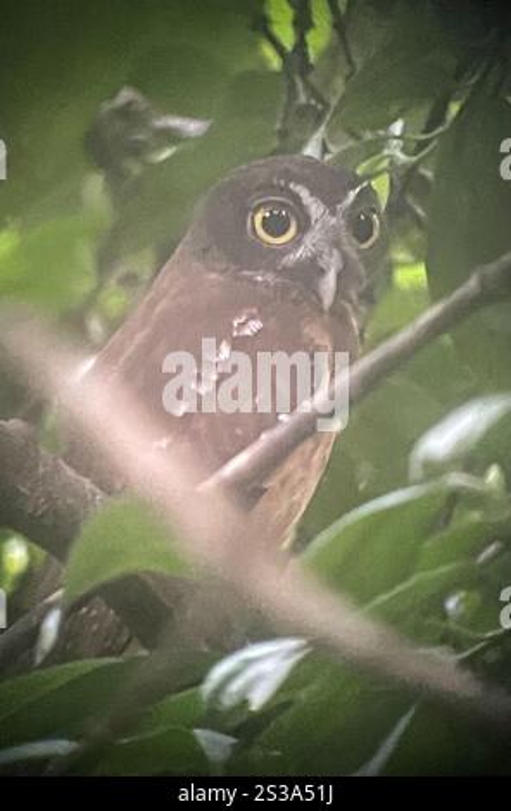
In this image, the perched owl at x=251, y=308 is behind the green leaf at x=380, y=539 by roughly 5.6 in.
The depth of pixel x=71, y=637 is 28.9 in.
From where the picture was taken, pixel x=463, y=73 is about 28.5 in away.
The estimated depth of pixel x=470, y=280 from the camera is 28.3 in.
